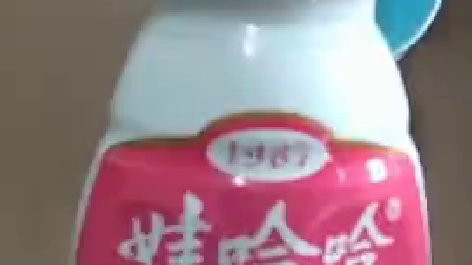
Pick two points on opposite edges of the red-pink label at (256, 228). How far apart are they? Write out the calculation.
Real span ≈ 4.8 cm
Endpoints: (82, 228), (425, 228)
Span in pixels = 425 − 82 = 343 px
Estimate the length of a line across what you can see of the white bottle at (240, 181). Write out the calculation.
Real span ≈ 4.6 cm
Endpoints: (89, 181), (420, 181)
Span in pixels = 420 − 89 = 331 px
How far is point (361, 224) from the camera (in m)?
0.090
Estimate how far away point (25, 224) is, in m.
0.263
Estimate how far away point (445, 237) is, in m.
0.275
